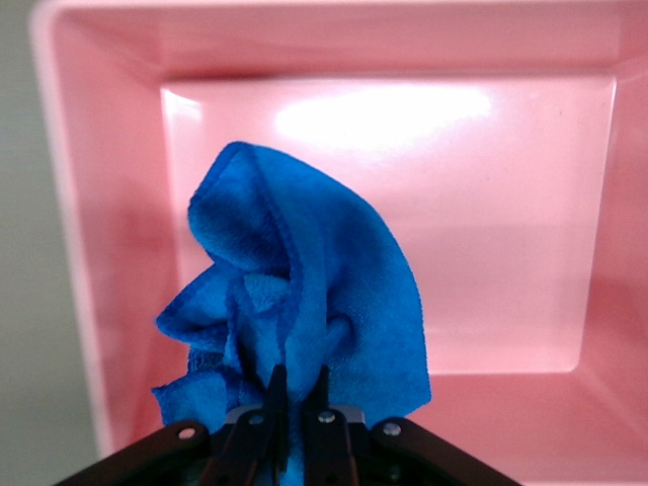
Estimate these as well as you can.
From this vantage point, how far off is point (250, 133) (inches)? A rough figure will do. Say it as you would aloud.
ten inches
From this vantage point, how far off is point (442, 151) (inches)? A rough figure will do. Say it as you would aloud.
ten inches
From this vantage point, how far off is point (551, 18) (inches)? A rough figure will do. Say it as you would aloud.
seven inches
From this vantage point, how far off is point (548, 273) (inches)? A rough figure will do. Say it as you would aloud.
eleven inches
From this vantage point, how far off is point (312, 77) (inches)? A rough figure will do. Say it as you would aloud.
ten inches
